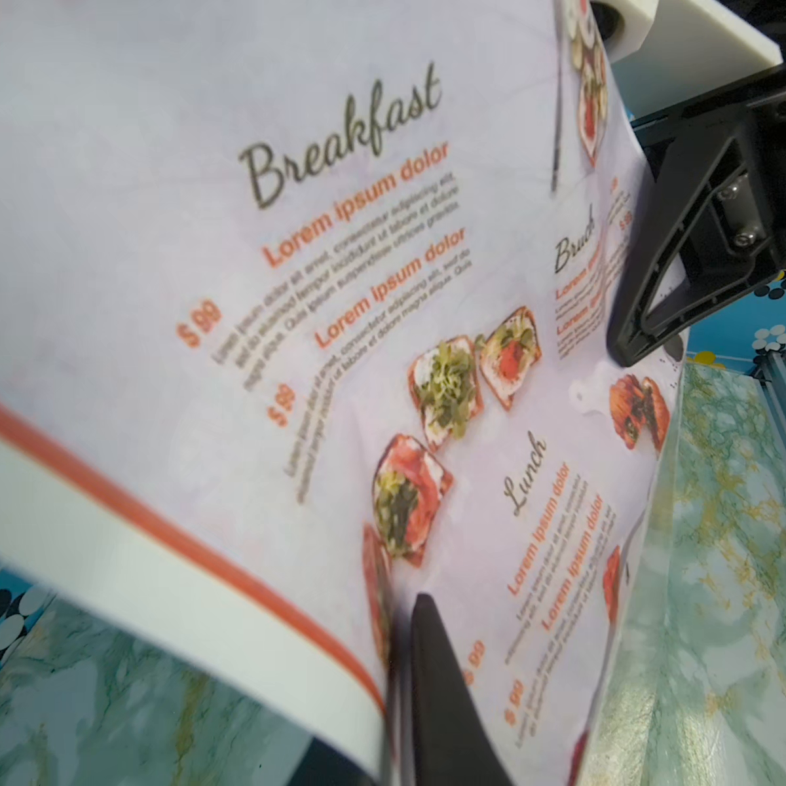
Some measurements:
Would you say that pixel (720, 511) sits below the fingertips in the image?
No
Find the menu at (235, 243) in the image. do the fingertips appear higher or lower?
Lower
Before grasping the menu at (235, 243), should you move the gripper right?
No
